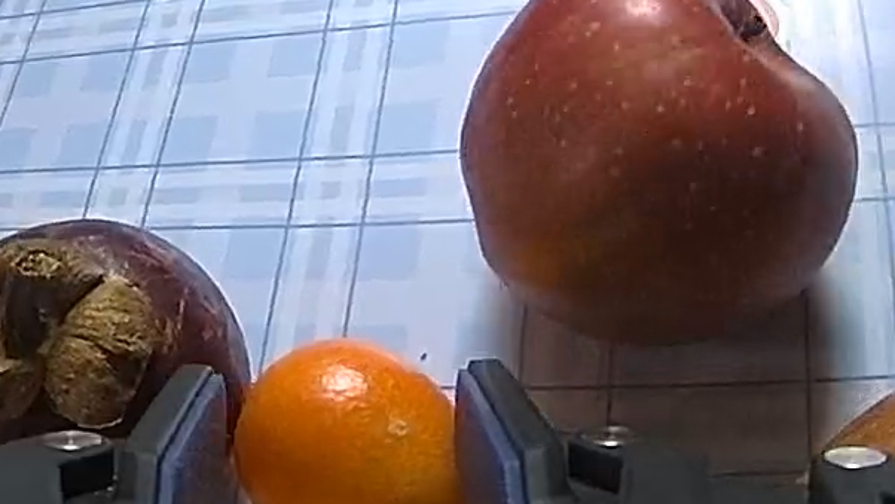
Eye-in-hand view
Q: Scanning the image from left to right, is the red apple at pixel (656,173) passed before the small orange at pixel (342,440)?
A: no
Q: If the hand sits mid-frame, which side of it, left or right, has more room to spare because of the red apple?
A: left
